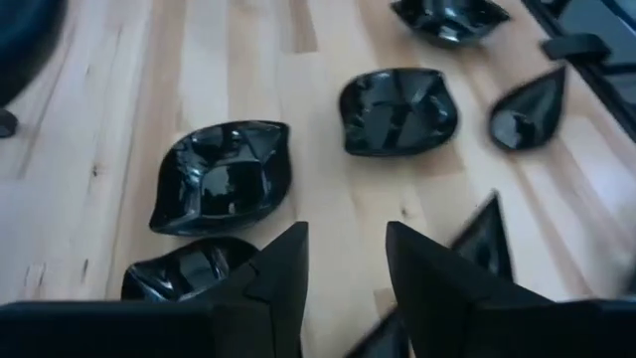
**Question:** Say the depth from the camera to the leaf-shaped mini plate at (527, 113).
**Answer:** It's about 25.4 cm away.

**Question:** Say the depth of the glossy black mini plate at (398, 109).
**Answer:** It's about 24.7 cm away.

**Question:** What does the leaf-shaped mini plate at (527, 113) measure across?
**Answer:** Close to 6.5 cm.

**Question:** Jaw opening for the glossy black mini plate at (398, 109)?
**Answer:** It measures about 8.7 cm.

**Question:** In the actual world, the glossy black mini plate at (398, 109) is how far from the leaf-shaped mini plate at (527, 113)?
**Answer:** About 10.5 cm apart.

